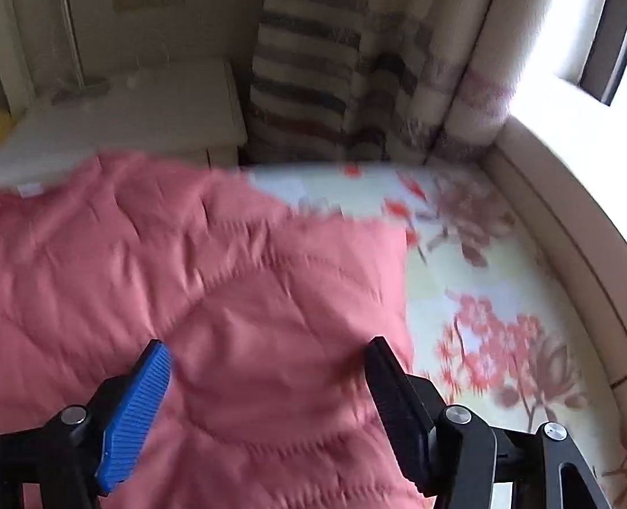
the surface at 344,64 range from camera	52.2 centimetres.
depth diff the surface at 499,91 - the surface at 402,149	-8.5 centimetres.
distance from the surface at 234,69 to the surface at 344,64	44.0 centimetres.
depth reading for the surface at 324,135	61.8 centimetres.
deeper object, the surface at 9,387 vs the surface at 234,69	The surface at 234,69.
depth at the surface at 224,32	76.8 centimetres.
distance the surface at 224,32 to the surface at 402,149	73.2 centimetres.
